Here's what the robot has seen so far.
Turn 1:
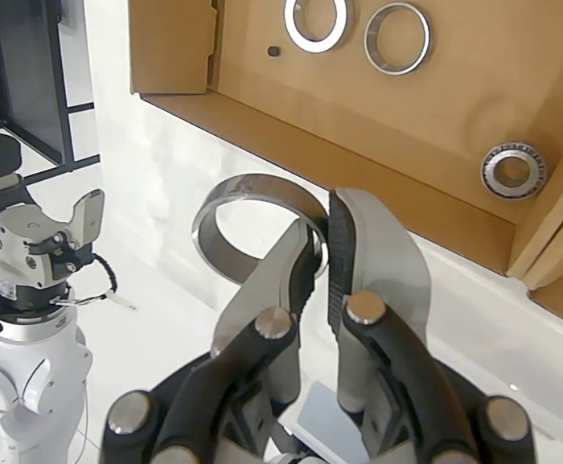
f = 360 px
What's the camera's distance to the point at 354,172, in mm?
273 mm
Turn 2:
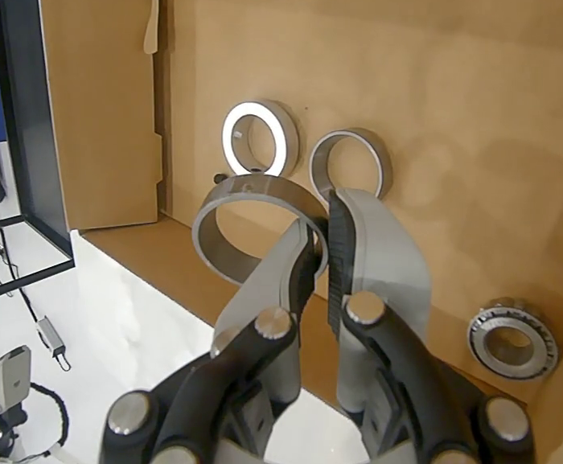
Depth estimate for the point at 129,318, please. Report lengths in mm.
457 mm
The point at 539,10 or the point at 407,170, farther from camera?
the point at 407,170
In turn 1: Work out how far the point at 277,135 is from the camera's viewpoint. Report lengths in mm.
304 mm
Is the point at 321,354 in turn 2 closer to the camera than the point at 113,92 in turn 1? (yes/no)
yes
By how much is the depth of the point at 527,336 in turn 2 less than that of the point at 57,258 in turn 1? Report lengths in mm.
190 mm
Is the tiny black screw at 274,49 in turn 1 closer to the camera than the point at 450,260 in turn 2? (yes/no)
no
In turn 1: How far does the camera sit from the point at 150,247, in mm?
539 mm
